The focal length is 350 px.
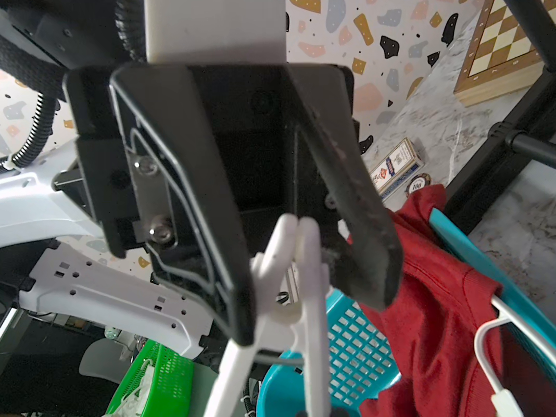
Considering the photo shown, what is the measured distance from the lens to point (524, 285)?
0.28m

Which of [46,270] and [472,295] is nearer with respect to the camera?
[472,295]

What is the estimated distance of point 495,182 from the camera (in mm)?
344

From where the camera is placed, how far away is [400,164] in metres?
0.50

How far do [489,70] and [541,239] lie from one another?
0.22m

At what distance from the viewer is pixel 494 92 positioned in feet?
1.37

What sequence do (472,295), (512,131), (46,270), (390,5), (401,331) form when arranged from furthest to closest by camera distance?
(390,5) → (46,270) → (512,131) → (401,331) → (472,295)

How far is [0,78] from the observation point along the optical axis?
0.63 meters

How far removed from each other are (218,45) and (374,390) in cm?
35.9

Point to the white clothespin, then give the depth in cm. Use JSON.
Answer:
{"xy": [313, 351], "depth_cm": 8.3}

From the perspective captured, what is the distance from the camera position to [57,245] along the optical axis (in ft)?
1.35

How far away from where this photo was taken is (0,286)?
0.38m

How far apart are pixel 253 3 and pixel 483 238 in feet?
1.09

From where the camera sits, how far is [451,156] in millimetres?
443

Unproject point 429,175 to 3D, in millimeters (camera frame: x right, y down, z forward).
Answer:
(211, -42, 463)

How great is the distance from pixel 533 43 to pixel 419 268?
0.24 meters

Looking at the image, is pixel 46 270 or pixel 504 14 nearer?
pixel 46 270

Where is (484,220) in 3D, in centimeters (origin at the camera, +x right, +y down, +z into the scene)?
(22.5, 1.2, 35.3)
